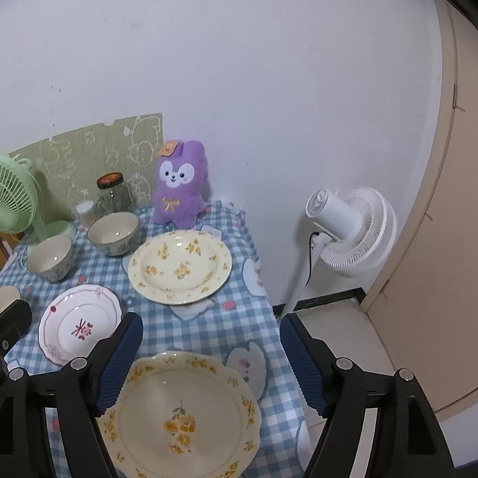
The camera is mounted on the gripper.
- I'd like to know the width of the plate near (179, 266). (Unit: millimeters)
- Roughly 204 mm.
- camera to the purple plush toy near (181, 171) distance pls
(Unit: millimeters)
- Its depth is about 529 mm.
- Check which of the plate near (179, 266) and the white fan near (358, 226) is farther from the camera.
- The white fan lies farther out.
